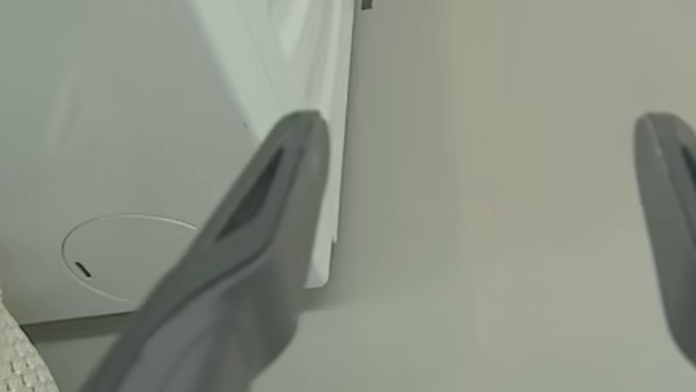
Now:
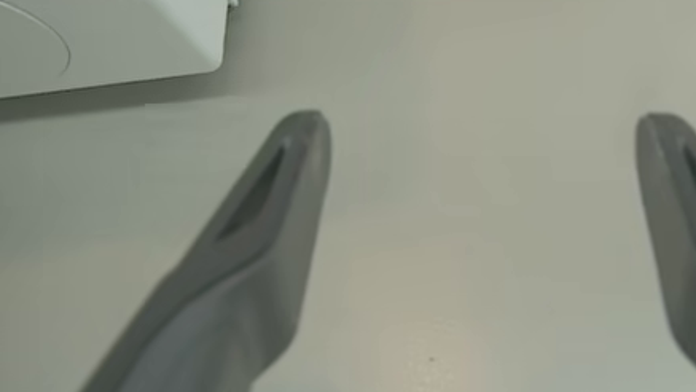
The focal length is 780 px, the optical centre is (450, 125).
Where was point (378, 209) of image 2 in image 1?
[441, 382]
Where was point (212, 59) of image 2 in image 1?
[322, 277]
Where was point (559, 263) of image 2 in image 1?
out of view
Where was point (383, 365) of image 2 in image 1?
out of view
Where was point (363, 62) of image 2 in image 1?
[429, 279]
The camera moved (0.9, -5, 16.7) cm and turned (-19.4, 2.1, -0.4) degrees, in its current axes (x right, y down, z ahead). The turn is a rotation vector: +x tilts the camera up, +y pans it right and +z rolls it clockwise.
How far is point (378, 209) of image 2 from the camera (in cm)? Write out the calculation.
Match in image 1: (441, 382)
Lens distortion: small
With the camera's turn undone = (441, 382) rotated by (19.4, -2.1, 0.4) degrees = (412, 109)
Shift in y = 109 - 209 = -100 px
Pixels from centre = 109 - 125 = -16 px
Depth = (focal length * move down - pixels from centre * move ahead) / shift = (780 * (-5) - (-16) * 16.7) / (-100) = (-3900 - (-267.2)) / (-100) = -3632.8 / (-100) = 36.3 cm
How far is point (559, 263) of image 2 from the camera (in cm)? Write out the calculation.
Match in image 1: out of view, so can't triangulate
Estimated depth: about 34.7 cm
